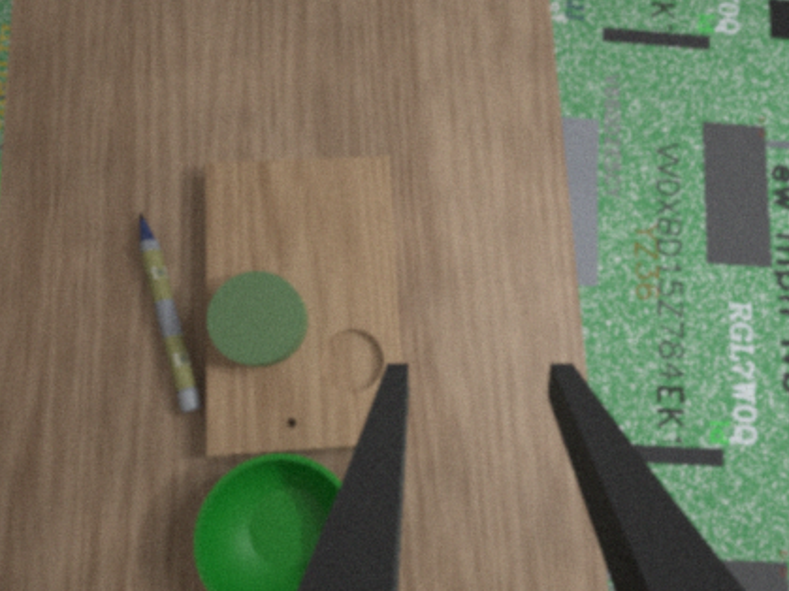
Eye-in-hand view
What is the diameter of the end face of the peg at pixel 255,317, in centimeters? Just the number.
5.0

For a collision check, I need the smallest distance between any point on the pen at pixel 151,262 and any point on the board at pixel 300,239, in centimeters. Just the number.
0.6

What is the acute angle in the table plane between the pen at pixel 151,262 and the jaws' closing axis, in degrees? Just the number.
72

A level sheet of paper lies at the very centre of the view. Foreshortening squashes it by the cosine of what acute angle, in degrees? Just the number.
12

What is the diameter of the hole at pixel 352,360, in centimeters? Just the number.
3.5

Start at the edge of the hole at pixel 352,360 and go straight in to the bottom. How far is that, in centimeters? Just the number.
0.5

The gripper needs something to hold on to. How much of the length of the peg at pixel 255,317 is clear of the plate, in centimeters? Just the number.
1.6

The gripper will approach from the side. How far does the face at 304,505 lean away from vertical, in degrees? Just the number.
89

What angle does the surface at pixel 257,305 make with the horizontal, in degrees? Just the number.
0

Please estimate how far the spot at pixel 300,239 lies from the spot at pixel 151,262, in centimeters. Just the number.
8.4

